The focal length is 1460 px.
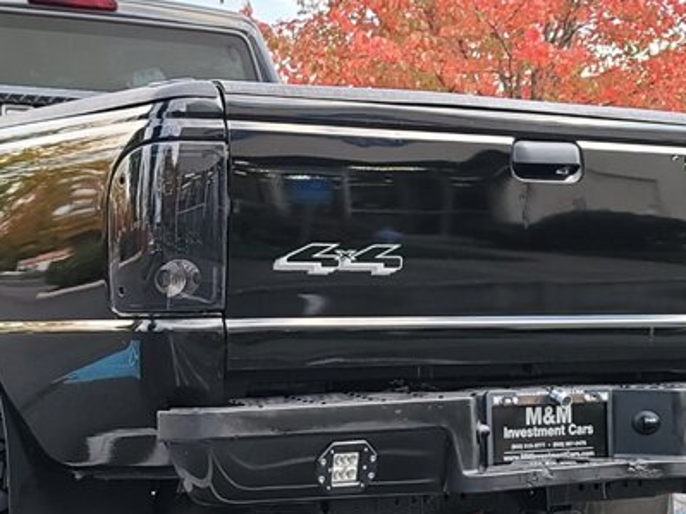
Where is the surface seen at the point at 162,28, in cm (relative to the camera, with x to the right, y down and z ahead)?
(-70, -88, 564)

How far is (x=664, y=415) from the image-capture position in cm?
368

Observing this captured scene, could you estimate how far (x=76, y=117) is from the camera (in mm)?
3464

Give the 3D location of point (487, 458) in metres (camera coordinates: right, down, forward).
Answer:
(0.34, 0.47, 3.44)

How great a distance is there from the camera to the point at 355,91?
3438 mm

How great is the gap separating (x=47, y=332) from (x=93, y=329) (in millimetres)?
188

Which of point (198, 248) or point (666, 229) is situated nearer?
point (198, 248)

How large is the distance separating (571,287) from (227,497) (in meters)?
1.12

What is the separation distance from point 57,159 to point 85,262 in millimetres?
292

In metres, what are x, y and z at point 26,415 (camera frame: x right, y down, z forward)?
(-0.77, 0.38, 3.50)

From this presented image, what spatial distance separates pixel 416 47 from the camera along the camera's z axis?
15696 mm

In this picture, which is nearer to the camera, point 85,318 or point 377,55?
point 85,318

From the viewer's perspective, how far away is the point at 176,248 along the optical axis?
3177 millimetres

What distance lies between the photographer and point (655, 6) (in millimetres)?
16065

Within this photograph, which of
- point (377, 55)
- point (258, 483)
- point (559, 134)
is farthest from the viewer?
point (377, 55)

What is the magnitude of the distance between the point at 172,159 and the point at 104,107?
0.30 meters

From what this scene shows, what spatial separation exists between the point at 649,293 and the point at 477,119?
70 centimetres

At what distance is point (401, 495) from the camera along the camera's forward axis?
3.37 meters

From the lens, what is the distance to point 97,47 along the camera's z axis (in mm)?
5478

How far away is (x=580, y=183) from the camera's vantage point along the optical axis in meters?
3.77

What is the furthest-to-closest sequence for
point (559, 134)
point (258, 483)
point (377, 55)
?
point (377, 55)
point (559, 134)
point (258, 483)

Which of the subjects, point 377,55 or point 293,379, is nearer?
point 293,379

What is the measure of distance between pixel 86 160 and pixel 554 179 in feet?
3.88
